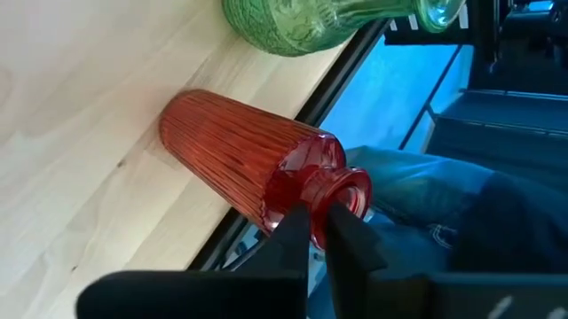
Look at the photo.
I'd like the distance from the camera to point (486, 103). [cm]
Around 238.5 cm.
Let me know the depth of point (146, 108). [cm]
Estimated at 17.3 cm.
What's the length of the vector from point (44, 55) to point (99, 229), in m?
About 0.101 m, straight-line.
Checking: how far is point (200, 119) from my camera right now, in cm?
15.8 cm.
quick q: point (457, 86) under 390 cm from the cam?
yep
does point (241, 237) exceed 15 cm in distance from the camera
yep
